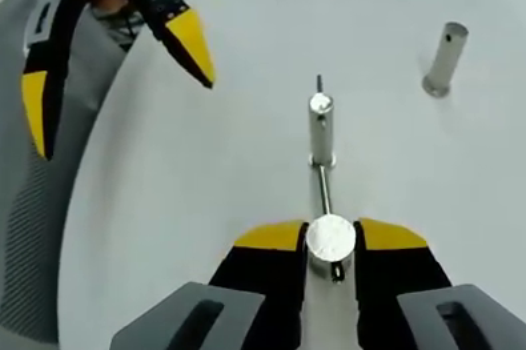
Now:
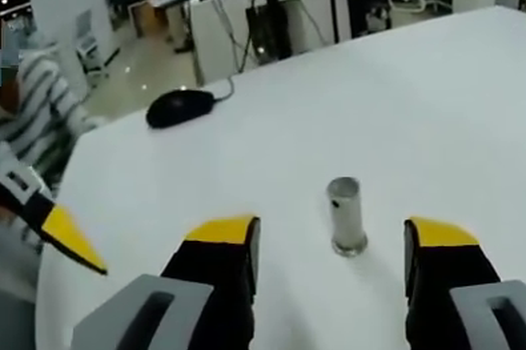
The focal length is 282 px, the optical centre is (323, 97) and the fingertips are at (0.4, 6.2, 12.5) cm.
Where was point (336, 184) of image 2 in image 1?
[451, 25]
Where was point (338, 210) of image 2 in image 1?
[447, 45]
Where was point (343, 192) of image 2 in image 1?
[456, 31]
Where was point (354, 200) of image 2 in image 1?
[461, 42]
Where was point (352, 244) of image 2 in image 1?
[440, 86]
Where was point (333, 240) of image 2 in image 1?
[425, 77]
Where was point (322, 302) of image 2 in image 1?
[405, 123]
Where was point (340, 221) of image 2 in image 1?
[441, 59]
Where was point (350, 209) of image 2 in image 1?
[454, 51]
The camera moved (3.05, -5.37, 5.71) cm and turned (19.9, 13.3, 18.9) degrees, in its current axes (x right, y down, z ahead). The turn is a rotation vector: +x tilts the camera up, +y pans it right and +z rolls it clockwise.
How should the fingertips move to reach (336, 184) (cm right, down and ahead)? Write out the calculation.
Match in image 1: (451, 25)
Lens distortion: too large to triangulate
Depth by eye: about 15.9 cm
Right of the camera: about 0.8 cm
Down from the camera: about 5.1 cm
From the fingertips = (right, down, depth) - fingertips = (0.8, 5.1, 15.9) - (0.4, 6.2, 12.5) = (0.4, -1.1, 3.4) cm
If I closed now, would that point be between the fingertips? no
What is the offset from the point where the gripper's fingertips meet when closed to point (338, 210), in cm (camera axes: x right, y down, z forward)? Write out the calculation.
Match in image 1: (447, 45)
Lens distortion: too large to triangulate
Depth by eye: about 15.4 cm
Right of the camera: about 0.9 cm
Down from the camera: about 6.6 cm
From the fingertips = (right, down, depth) - fingertips = (0.9, 6.6, 15.4) - (0.4, 6.2, 12.5) = (0.5, 0.4, 2.9) cm
If I closed now, would that point be between the fingertips? no
